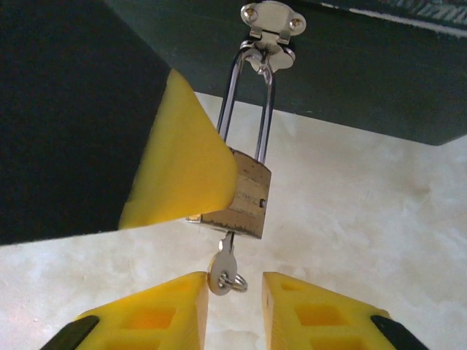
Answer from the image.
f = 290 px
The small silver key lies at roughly 0.09 m from the camera.
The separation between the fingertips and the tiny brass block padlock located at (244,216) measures 0.02 m.
